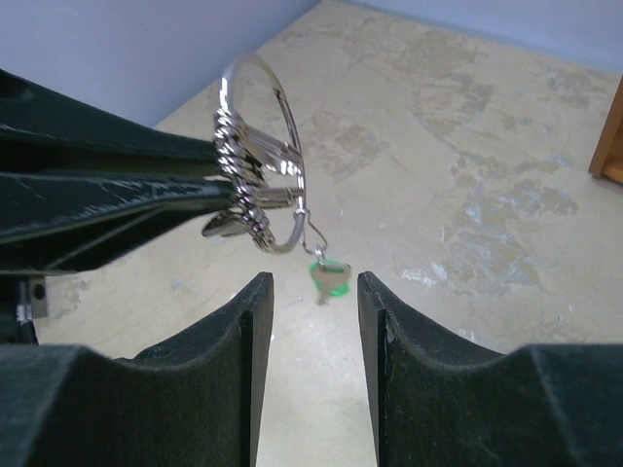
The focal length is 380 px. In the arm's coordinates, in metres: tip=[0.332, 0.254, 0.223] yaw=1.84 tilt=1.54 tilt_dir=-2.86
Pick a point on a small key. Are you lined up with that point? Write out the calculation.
Small key: at (329, 276)
Spot straight below the gripper: (396, 405)
Error right in the picture ≈ -0.052 m
Error up in the picture ≈ 0.128 m
Picture right, in the arm's axes = (cos(yaw), sin(yaw)) = (cos(1.84), sin(1.84)) = (-0.266, 0.964)
Picture up, in the arm's axes = (-sin(yaw), cos(yaw)) = (-0.964, -0.266)
Move = error right × picture right + error up × picture up = -0.052 × (-0.266, 0.964) + 0.128 × (-0.964, -0.266) = (-0.110, -0.084) m
Target = tip + move = (0.332, 0.254) + (-0.110, -0.084) = (0.222, 0.170) m
Length of the move = √((-0.110)² + (-0.084)²) = 0.138 m
Lined up (within 0.02 m)? 0.138 ≥ 0.02, so no
